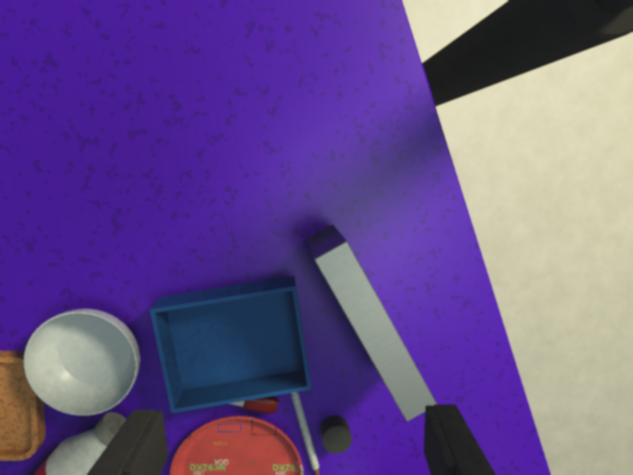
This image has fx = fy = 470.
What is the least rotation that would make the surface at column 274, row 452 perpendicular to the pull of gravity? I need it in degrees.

0 deg

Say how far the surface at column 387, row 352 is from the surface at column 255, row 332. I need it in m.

0.15 meters

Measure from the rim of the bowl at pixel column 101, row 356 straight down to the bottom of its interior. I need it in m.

0.03 meters

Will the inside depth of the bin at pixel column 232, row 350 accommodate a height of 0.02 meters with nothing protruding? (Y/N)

Y

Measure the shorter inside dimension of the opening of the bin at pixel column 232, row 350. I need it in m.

0.09 meters

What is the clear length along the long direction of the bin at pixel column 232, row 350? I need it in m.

0.12 meters

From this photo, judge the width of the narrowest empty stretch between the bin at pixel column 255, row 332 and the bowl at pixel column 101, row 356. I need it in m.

0.02 meters

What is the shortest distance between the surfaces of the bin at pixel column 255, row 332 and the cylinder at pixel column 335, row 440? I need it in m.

0.05 meters

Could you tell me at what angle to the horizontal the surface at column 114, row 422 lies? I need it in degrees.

90 deg

